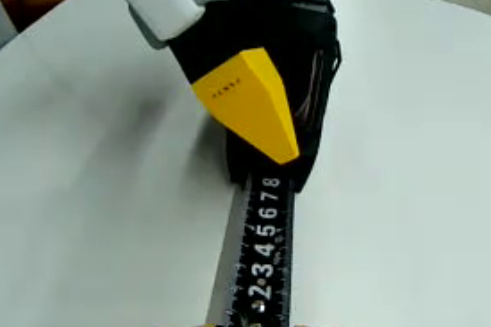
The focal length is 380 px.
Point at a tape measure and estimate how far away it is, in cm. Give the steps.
Position in the image: (259, 285)
Edges: (239, 260), (290, 262)
Apparent size = √((290 − 239)² + (262 − 260)²) = 51 px
Real size ≈ 1.9 cm
Depth = focal length × real size ÷ apparent size = 380 × 1.9 ÷ 51 = 14.2 cm
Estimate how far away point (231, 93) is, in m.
0.150
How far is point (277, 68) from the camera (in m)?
0.159
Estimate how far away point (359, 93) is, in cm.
27.4
